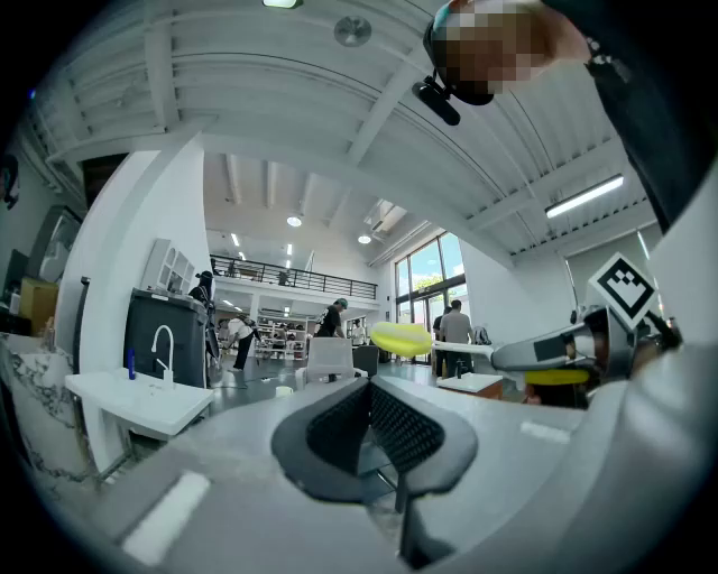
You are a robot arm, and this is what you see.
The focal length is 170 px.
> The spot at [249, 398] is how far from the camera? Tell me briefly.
The range from the camera to the spot at [249, 398] is 174.0 cm.
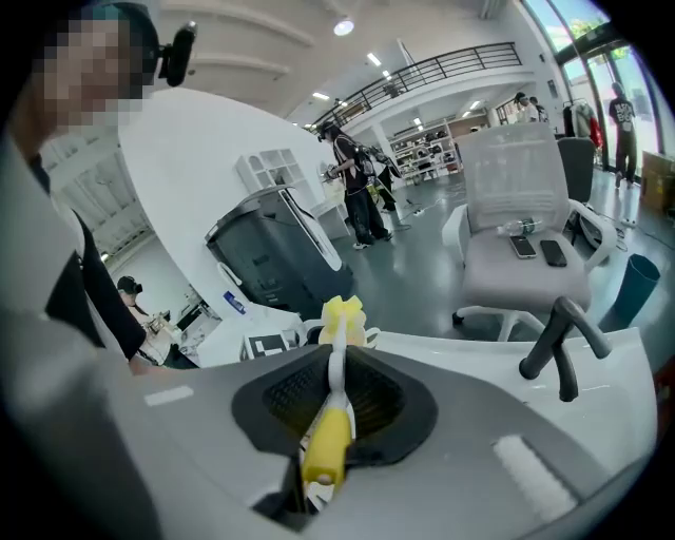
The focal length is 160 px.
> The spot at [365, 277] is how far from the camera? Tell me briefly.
The range from the camera to the spot at [365, 277] is 152.2 cm.
